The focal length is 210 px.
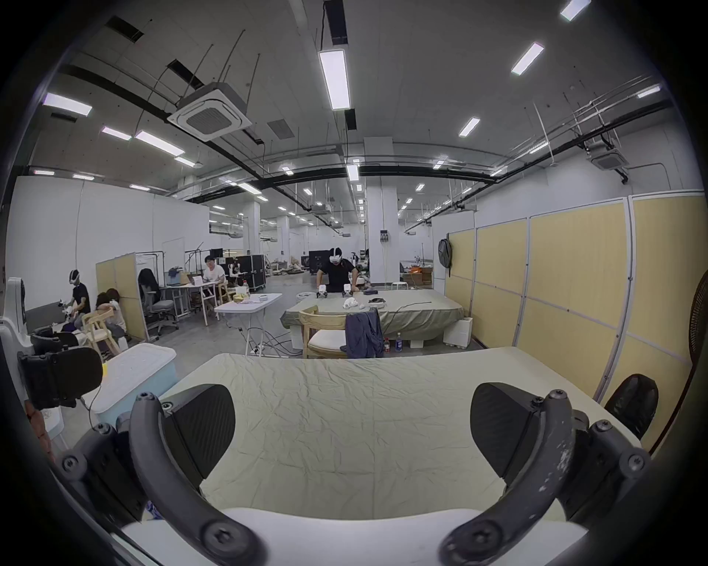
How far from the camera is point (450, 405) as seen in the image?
2.303ft

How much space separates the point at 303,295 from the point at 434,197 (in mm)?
7512

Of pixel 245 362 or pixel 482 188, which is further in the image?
pixel 482 188

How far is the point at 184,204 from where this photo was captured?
459.0 cm

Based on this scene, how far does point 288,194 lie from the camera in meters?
8.050

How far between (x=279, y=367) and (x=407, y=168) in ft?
21.473

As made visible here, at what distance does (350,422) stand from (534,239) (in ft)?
5.889

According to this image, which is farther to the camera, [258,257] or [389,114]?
[258,257]

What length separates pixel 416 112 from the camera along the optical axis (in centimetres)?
458.0

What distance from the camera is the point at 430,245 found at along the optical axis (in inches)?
317.99

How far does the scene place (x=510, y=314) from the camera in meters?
1.580

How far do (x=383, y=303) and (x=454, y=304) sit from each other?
0.838 metres

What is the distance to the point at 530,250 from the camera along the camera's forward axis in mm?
1306

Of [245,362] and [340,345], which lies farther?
[340,345]

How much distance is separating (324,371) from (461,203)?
33.602 feet

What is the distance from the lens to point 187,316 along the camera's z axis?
366.3 centimetres

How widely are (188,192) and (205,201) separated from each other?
1085 millimetres

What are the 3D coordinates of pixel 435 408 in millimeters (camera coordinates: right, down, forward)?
(323, 497, 694)

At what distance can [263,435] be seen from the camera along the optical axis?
57.2 centimetres

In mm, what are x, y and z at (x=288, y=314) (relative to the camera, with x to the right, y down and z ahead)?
(-737, 343, 2259)

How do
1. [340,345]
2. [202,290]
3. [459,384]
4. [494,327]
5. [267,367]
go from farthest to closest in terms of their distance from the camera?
[202,290] > [494,327] > [340,345] > [267,367] > [459,384]

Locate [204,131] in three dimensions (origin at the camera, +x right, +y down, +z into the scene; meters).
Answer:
(-2.417, -2.447, 2.183)

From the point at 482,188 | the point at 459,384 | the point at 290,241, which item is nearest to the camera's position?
the point at 459,384
